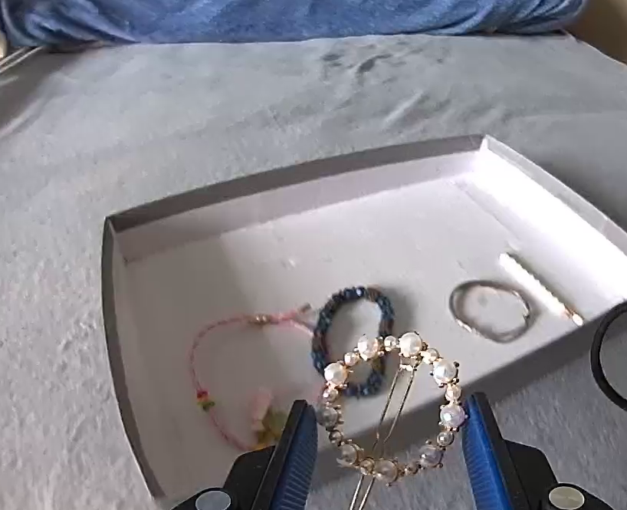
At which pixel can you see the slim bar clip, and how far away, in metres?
column 538, row 287, 0.257 metres
